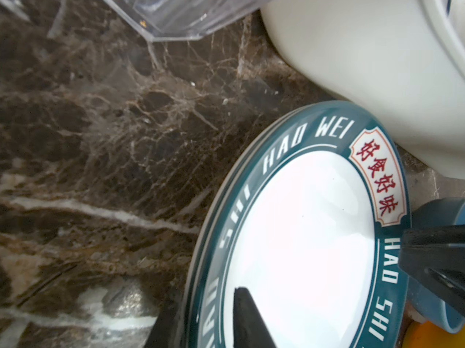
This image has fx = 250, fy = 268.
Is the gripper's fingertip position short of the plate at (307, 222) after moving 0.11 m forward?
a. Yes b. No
b.
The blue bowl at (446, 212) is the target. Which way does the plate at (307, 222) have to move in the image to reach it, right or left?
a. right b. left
a.
